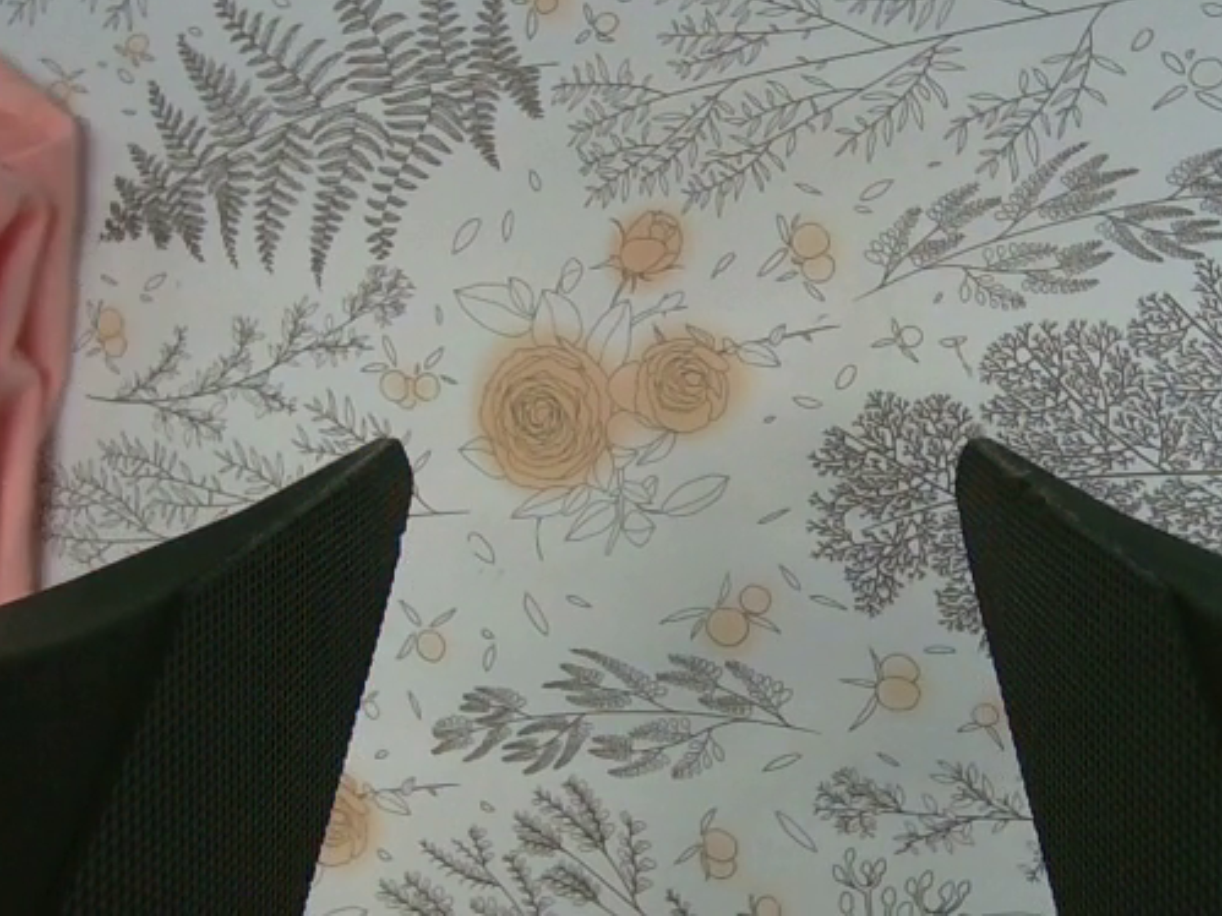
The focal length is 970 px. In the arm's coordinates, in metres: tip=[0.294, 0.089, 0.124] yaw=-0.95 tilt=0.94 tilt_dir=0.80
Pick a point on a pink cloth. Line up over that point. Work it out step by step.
Pink cloth: pixel (28, 155)
Going straight down, the gripper lands at: (786, 430)
Offset right in the picture ≈ -0.241 m
Offset up in the picture ≈ 0.085 m
Picture right, in the arm's axes = (cos(yaw), sin(yaw)) = (cos(-0.95), sin(-0.95)) = (0.582, -0.813)
Picture up, in the arm's axes = (-sin(yaw), cos(yaw)) = (0.813, 0.582)
Move = offset right · picture right + offset up · picture up = -0.241 · (0.582, -0.813) + 0.085 · (0.813, 0.582) = (-0.071, 0.245) m
Target = tip + move = (0.294, 0.089) + (-0.071, 0.245) = (0.223, 0.334) m
Length of the move = √((-0.071)² + 0.245²) = 0.255 m
Lined up to begin with (within 0.02 m)? 0.255 ≥ 0.02, so no
